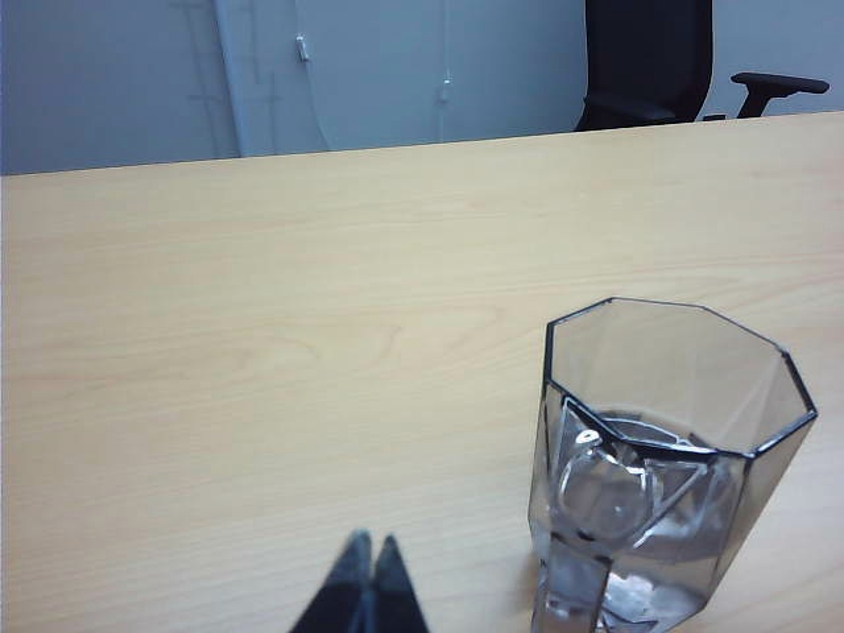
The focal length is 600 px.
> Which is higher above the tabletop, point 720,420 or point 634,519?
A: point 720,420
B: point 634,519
B: point 634,519
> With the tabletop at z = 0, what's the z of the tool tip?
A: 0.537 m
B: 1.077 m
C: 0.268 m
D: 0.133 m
D: 0.133 m
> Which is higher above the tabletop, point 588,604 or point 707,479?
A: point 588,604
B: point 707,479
B: point 707,479
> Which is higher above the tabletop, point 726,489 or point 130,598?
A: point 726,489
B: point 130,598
A: point 726,489
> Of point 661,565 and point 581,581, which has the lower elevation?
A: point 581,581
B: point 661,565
B: point 661,565
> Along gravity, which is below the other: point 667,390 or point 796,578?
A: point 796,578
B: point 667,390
A: point 796,578
